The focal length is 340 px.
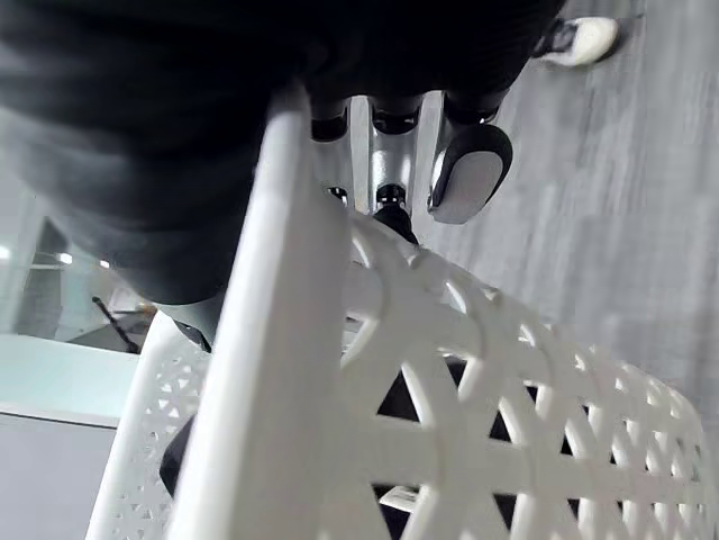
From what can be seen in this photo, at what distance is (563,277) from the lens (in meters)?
0.79

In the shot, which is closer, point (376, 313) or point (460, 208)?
point (376, 313)

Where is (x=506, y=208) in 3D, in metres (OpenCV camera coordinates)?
(0.466, -0.219, 1.011)

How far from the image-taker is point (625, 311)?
66.0 cm

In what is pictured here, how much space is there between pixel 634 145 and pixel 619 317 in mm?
362

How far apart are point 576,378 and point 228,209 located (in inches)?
4.46

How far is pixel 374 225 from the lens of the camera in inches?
2.91

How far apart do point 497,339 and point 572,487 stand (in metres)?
0.04

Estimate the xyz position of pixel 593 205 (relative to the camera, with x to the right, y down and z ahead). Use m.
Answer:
(0.547, -0.172, 0.761)

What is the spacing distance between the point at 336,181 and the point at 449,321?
6.2cm

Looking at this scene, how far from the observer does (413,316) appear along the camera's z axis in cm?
6.7

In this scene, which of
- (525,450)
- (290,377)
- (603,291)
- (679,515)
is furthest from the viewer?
(603,291)

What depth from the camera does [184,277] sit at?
0.239ft

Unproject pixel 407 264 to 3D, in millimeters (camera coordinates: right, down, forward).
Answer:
(12, -4, 73)

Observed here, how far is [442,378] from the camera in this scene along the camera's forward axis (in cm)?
6.8

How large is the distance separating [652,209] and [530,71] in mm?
635

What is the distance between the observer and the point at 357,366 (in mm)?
55

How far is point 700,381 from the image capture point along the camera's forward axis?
0.53 m

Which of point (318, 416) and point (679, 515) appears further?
point (679, 515)

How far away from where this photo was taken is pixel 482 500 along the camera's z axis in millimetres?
60

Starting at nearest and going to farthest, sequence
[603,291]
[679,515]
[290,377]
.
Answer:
[290,377], [679,515], [603,291]

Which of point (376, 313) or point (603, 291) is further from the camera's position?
point (603, 291)

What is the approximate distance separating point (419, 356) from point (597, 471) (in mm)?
70
